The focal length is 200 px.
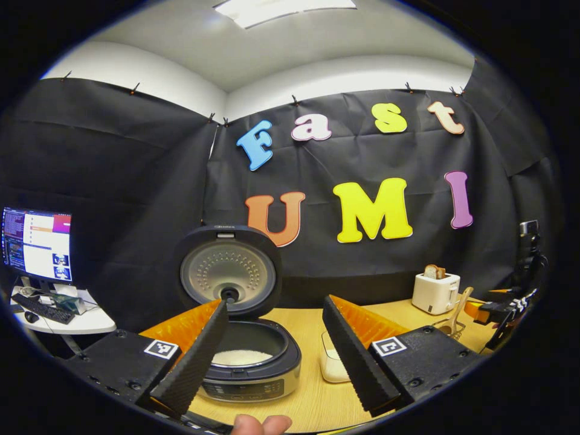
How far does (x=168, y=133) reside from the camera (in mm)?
832

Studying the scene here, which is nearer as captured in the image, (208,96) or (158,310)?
(158,310)

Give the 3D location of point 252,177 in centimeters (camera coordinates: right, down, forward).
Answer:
(-20.1, -24.6, 99.8)

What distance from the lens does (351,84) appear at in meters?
1.112

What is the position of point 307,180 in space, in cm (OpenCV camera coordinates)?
(8.2, -19.4, 88.3)

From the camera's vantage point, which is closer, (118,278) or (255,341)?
(255,341)

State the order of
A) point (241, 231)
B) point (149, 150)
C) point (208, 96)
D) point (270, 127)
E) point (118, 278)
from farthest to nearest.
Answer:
point (208, 96)
point (270, 127)
point (149, 150)
point (118, 278)
point (241, 231)

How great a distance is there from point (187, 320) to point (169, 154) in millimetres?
1076

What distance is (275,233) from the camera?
34.92 inches

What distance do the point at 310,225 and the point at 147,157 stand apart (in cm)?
91.1

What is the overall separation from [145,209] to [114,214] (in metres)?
0.175

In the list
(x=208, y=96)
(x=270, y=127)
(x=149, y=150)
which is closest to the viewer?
(x=149, y=150)

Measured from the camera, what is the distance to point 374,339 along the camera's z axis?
75 millimetres

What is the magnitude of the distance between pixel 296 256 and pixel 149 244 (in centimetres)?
71.9

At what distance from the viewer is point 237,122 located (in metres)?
1.112

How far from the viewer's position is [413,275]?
652 mm

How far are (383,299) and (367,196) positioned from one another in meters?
0.510

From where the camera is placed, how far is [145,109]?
2.201ft

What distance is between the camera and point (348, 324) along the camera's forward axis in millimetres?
96

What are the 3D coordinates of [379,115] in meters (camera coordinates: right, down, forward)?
(0.461, -0.579, 0.764)

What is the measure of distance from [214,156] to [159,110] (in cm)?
51.2

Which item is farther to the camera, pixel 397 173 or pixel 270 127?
pixel 270 127

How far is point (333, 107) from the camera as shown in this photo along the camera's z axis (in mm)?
883
